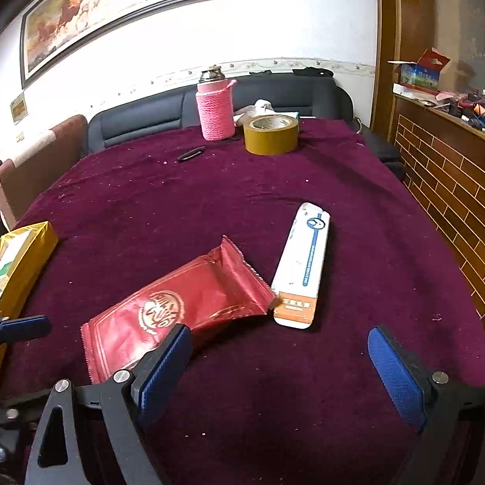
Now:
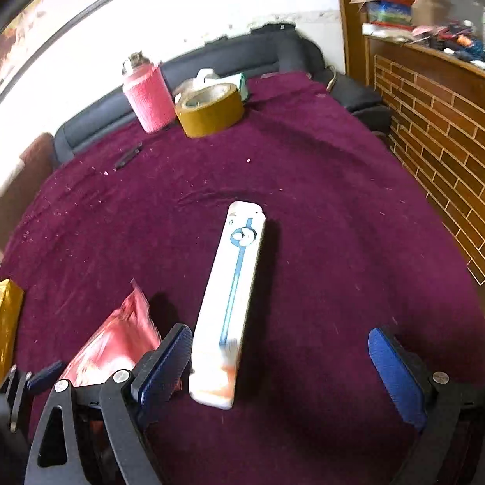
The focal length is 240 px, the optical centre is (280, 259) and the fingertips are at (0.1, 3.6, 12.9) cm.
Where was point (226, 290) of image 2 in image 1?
[305, 254]
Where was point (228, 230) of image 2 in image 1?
[303, 218]
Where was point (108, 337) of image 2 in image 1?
[194, 274]
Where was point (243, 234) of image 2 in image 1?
[316, 222]
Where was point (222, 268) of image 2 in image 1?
[300, 241]
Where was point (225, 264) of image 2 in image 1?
[302, 239]
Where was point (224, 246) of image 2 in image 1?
[301, 227]
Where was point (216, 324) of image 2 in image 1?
[298, 274]
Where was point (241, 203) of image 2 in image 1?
[310, 204]
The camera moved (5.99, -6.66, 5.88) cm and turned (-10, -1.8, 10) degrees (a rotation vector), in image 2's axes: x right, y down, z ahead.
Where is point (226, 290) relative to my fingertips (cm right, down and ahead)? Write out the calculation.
Match in image 1: (305, 254)
Lens distortion: small
Without the rotation = (305, 254) rotated by (10, 1.8, -10) degrees = (308, 207)
Shift in y = 207 - 290 = -83 px
Pixels from centre = 207 - 259 = -52 px
Depth = (focal length * move down - pixels from centre * move ahead) / shift = (240 * (-6.66) - (-52) * 5.88) / (-83) = (-1598.4 - (-305.76)) / (-83) = -1292.64 / (-83) = 15.6 cm
Right of the camera = (x - centre x) * depth / focal length = (226 - 280) * 15.6 / 240 = -3.5 cm
Down from the camera = (y - centre y) * depth / focal length = (290 - 259) * 15.6 / 240 = 2.0 cm
From the fingertips = (right, down, depth) - fingertips = (-3.5, 2.0, 15.6) - (0.1, 3.6, 12.9) = (-3.6, -1.6, 2.7) cm
Between the fingers? no
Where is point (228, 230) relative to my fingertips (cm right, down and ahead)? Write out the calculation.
Match in image 1: (303, 218)
Lens distortion: small
Without the rotation = (303, 218) rotated by (10, 1.8, -10) degrees = (300, 169)
Shift in x = 300 - 228 = 72 px
Pixels from centre = 300 - 280 = 20 px
Depth = (focal length * move right - pixels from centre * move ahead) / shift = (240 * 5.99 - 20 * 5.88) / 72 = (1437.6 - 117.6) / 72 = 1320 / 72 = 18.3 cm
Right of the camera = (x - centre x) * depth / focal length = (228 - 280) * 18.3 / 240 = -4.0 cm
Down from the camera = (y - centre y) * depth / focal length = (230 - 259) * 18.3 / 240 = -2.2 cm
From the fingertips = (right, down, depth) - fingertips = (-4.0, -2.2, 18.3) - (0.1, 3.6, 12.9) = (-4.1, -5.8, 5.4) cm
Between the fingers? no
